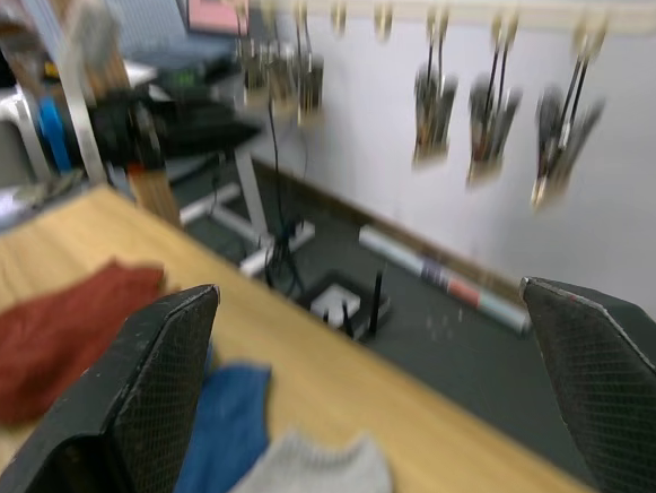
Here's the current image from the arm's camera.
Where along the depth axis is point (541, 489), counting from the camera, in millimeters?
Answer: about 277 mm
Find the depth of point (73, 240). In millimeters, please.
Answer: about 561 mm
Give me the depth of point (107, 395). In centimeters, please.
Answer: about 6.2 cm
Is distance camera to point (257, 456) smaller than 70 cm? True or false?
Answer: true
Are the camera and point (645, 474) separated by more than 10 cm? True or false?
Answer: false
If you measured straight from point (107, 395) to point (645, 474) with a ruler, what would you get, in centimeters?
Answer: about 8.0 cm
